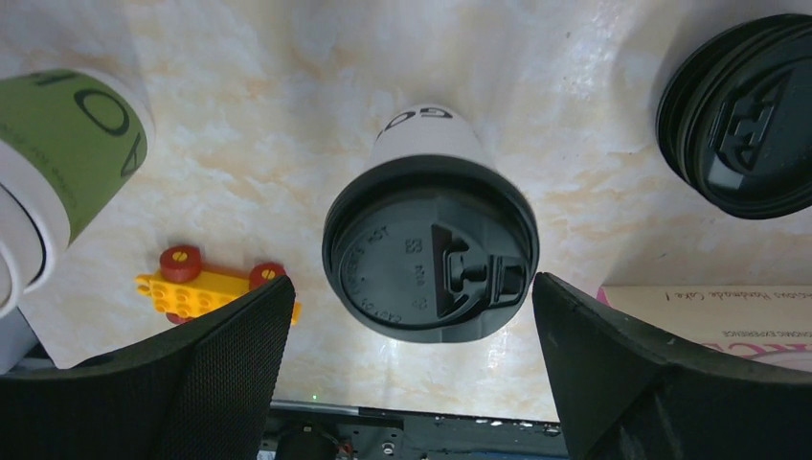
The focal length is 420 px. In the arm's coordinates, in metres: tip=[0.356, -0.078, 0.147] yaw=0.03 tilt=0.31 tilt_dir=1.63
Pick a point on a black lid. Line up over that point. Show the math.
Black lid: at (430, 248)
Spot straight below the gripper: (413, 263)
Error right in the picture ≈ 0.006 m
Error up in the picture ≈ 0.008 m
Picture right, in the arm's axes = (cos(yaw), sin(yaw)) = (cos(0.03), sin(0.03)) = (1.000, 0.030)
Picture up, in the arm's axes = (-sin(yaw), cos(yaw)) = (-0.030, 1.000)
Move = error right · picture right + error up · picture up = 0.006 · (1.000, 0.030) + 0.008 · (-0.030, 1.000) = (0.006, 0.008) m
New position = tip + move = (0.356, -0.078) + (0.006, 0.008) = (0.362, -0.070) m
Length of the move = √(0.006² + 0.008²) = 0.010 m
Lined up before moving (within 0.02 m)? 0.010 < 0.02, so yes
